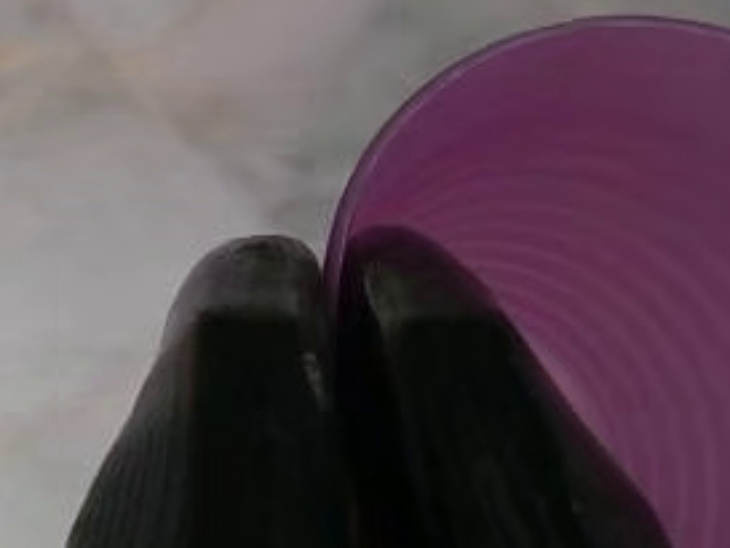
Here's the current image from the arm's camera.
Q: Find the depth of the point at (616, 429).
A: 0.138m
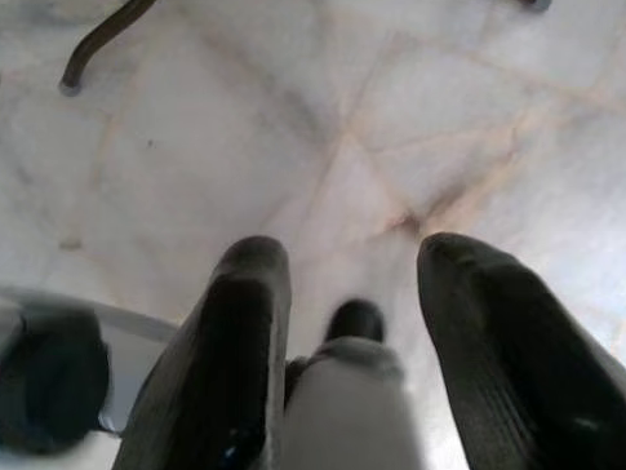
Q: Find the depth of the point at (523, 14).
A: 0.641m
